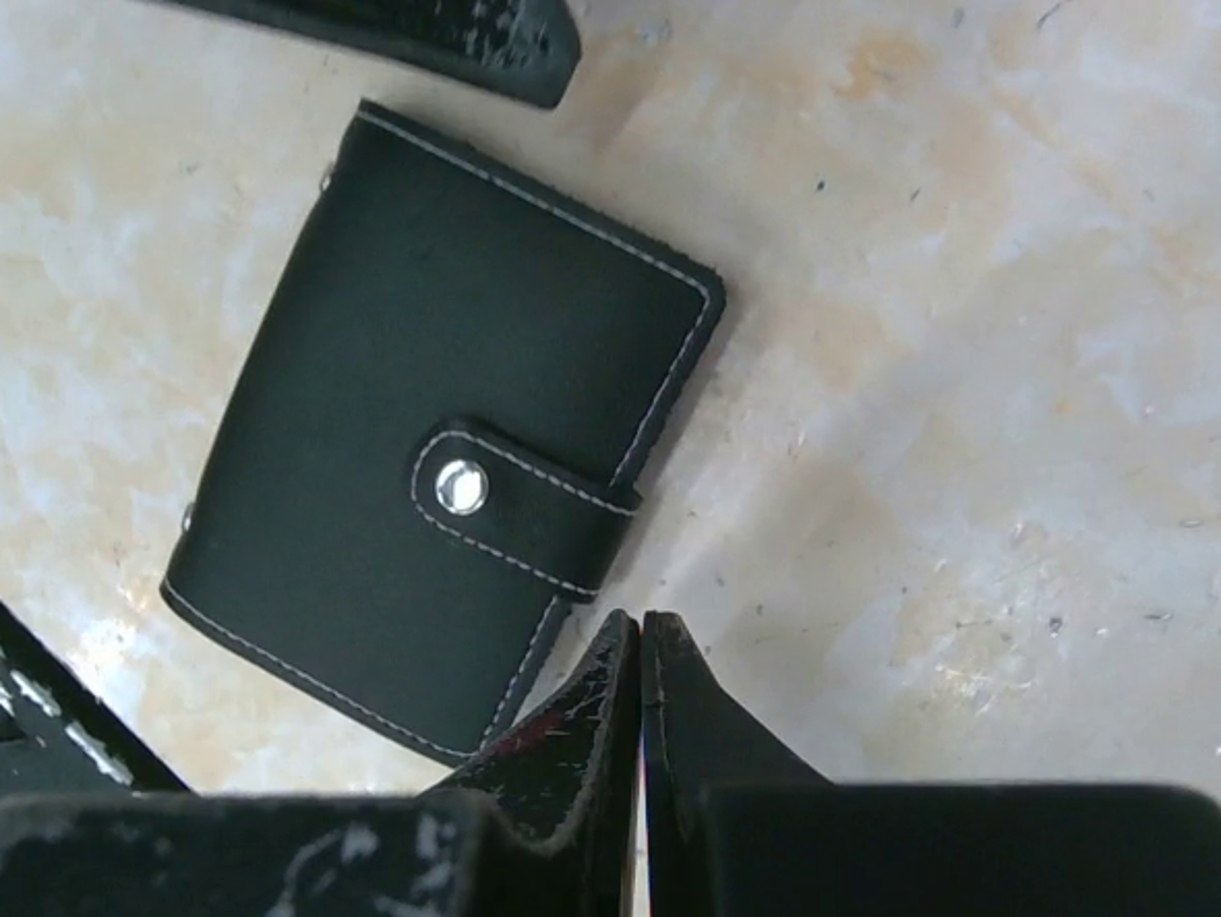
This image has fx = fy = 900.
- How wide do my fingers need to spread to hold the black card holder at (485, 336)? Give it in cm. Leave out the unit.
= 8.2
